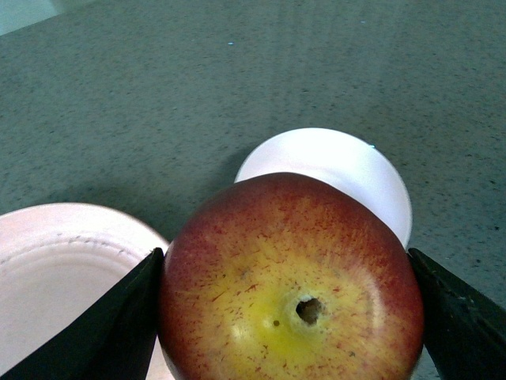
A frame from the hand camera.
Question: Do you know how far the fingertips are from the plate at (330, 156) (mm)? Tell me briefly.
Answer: Around 162 mm to the plate at (330, 156).

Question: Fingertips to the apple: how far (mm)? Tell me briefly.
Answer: My estimate: 31 mm.

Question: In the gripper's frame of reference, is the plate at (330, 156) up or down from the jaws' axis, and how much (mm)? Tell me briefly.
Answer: It's 28 mm down.

